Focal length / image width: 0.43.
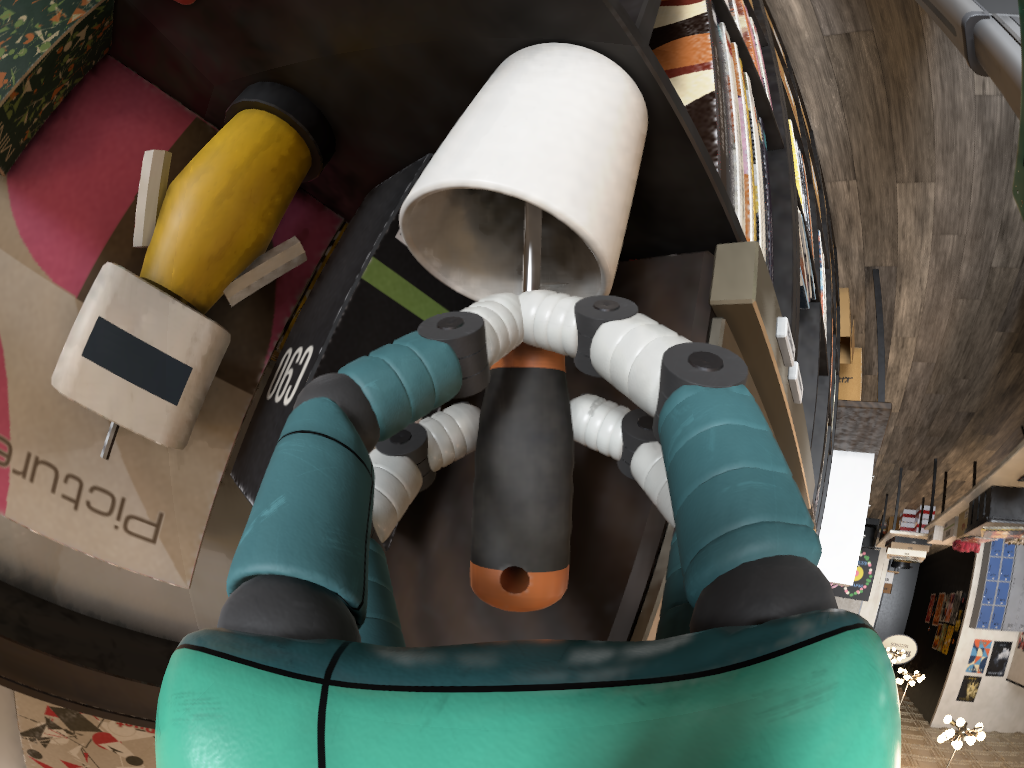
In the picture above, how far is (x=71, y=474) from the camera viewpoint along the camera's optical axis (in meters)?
0.188

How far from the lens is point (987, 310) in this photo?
4.343ft

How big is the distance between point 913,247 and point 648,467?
2.276 metres

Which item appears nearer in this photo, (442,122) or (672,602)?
(672,602)

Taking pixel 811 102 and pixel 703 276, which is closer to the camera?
pixel 703 276

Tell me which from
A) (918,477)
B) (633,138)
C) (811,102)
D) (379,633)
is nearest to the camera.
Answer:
(379,633)

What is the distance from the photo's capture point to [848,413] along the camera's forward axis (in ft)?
4.967

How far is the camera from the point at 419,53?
0.166 m

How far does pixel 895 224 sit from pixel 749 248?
2007 millimetres

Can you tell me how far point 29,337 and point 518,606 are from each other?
1.111 ft

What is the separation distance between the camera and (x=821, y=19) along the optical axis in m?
0.771

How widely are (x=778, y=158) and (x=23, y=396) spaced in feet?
2.563

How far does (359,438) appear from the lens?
0.073 metres

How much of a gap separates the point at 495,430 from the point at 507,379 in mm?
16

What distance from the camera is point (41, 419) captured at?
0.564ft

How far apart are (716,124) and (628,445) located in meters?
0.240

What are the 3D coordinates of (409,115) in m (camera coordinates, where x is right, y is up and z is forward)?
(-0.057, 0.150, 0.210)

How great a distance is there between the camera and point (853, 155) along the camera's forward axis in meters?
1.161

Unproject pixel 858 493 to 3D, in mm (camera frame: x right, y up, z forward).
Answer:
(1805, -571, 1749)

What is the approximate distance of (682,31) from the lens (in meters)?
0.274

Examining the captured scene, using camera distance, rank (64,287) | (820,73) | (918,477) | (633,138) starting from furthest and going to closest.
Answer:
(918,477), (820,73), (64,287), (633,138)

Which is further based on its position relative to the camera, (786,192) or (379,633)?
(786,192)

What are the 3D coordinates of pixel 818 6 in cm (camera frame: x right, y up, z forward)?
(92.0, 113.3, 73.6)
